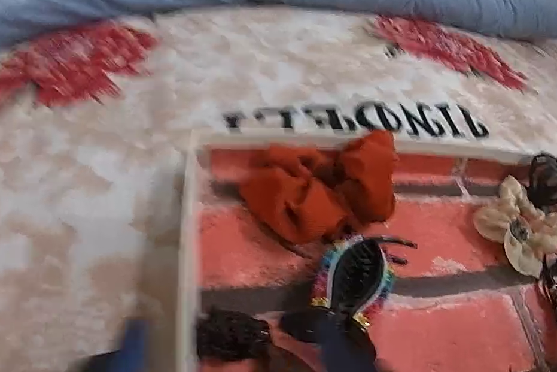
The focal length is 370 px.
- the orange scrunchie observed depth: 0.195 meters
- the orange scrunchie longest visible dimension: 0.086 meters
